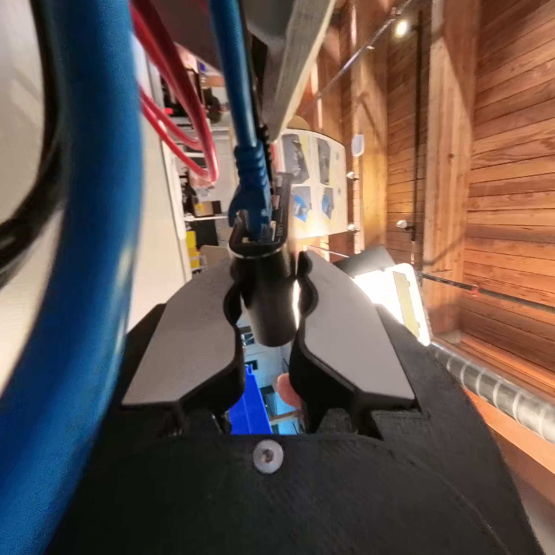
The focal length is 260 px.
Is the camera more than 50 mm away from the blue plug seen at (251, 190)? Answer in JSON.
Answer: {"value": true}
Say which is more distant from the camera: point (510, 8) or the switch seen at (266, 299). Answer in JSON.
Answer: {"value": "point (510, 8)"}
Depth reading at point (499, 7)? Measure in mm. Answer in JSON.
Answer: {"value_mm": 2134}
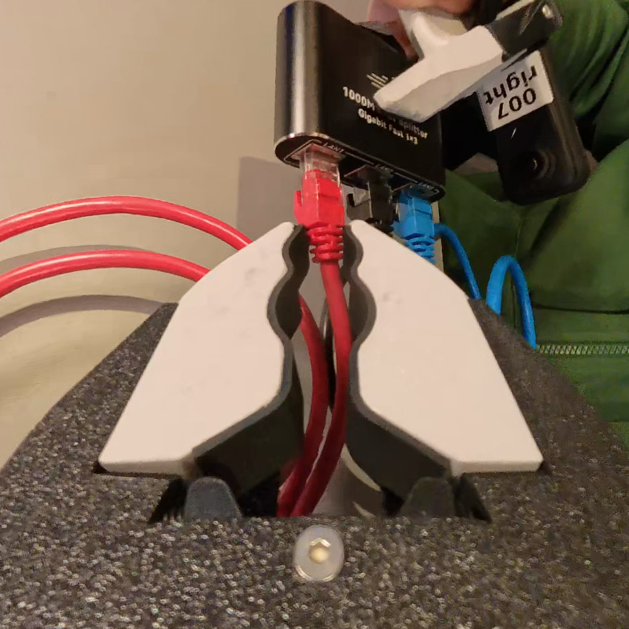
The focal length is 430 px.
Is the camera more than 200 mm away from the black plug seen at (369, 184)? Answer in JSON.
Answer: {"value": false}
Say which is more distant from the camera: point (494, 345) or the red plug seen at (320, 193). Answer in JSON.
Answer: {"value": "red plug seen at (320, 193)"}
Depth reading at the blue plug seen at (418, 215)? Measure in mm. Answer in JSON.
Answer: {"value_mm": 158}
